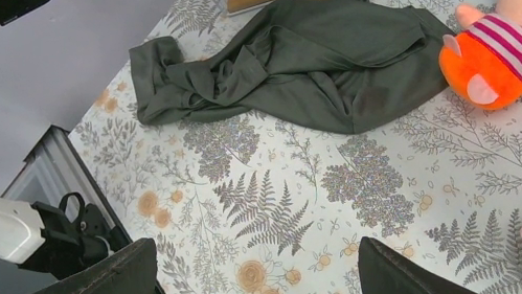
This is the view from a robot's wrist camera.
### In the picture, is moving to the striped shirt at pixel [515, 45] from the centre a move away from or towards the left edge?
away from

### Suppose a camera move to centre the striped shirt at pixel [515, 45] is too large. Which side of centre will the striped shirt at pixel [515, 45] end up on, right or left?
left

